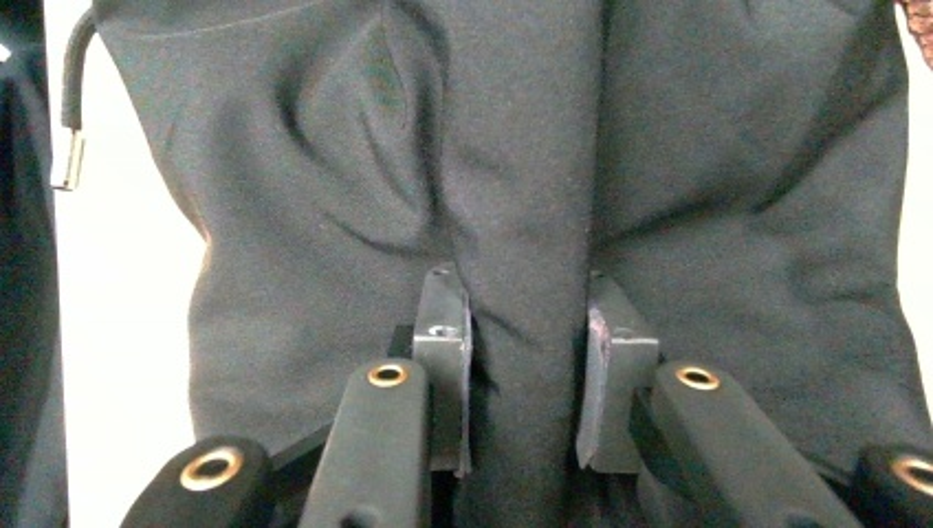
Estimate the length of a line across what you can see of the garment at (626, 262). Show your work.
Real size ≈ 14.9 cm
Edge pixels: (205, 262), (894, 262)
Size in the image = 894 − 205 = 689 px
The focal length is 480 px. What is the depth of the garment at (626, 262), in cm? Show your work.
Depth = focal length × real size ÷ size in the image = 480 × 14.9 ÷ 689 = 10.4 cm
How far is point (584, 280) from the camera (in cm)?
8.2
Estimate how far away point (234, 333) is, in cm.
10.6
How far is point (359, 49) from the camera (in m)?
0.119
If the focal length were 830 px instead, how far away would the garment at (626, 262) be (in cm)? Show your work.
Depth = focal length × real size ÷ size in the image = 830 × 14.9 ÷ 689 = 17.9 cm
